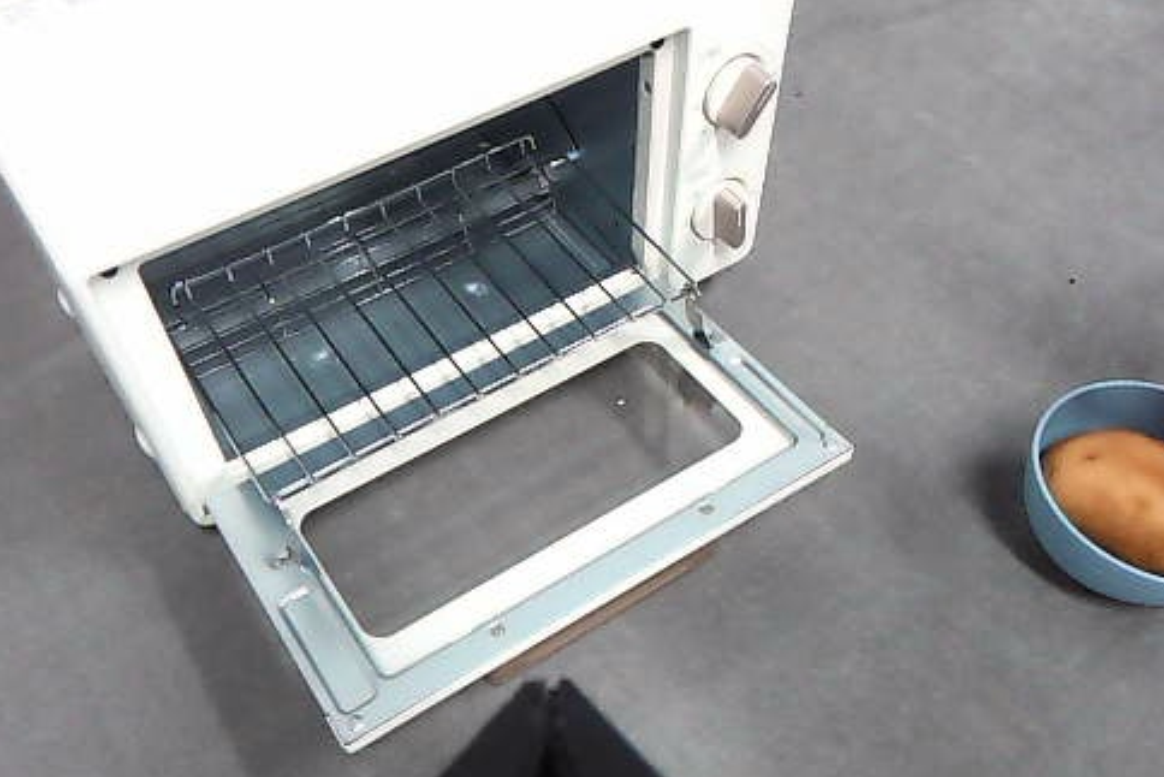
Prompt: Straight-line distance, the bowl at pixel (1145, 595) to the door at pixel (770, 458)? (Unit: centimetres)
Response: Approximately 18.5 centimetres.

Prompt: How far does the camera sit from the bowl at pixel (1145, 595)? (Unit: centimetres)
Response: I'd say 51.7 centimetres.

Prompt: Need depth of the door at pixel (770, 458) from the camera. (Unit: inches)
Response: The depth is 21.8 inches.

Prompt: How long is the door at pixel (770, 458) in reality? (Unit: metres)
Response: Estimated 0.287 metres.

